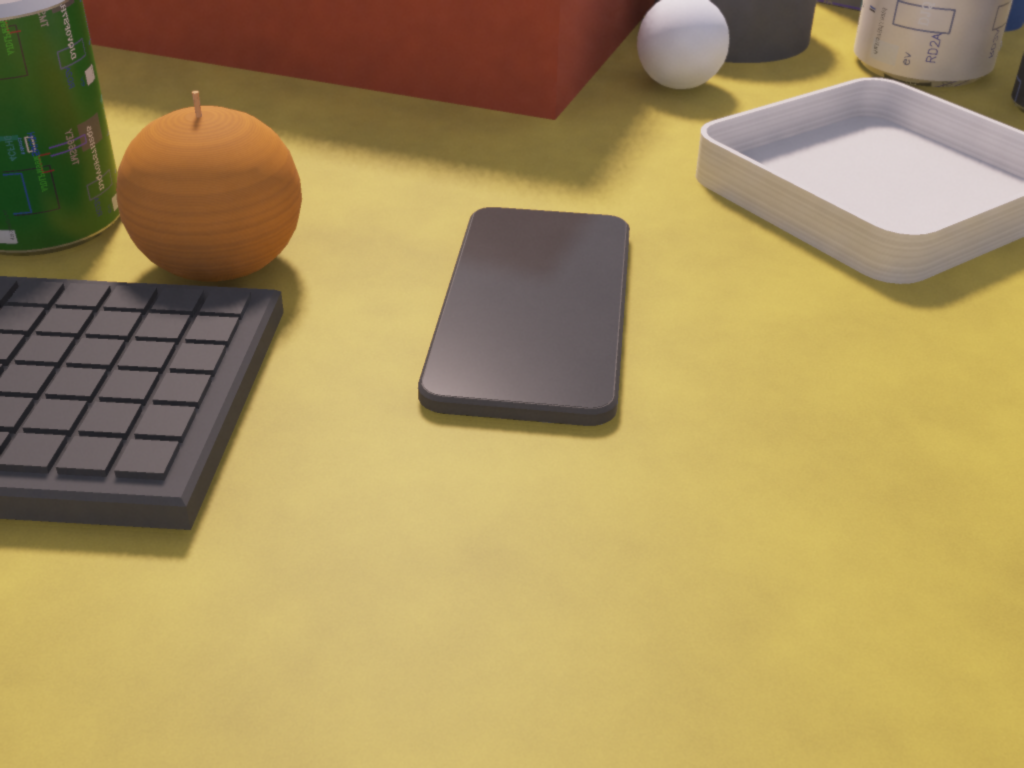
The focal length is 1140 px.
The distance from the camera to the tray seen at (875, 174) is 58.1cm.
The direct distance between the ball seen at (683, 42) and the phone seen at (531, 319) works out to 26.6cm.
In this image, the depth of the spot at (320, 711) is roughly 30.9cm.
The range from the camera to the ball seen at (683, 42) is 64.2cm.
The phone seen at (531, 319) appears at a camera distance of 45.5cm.
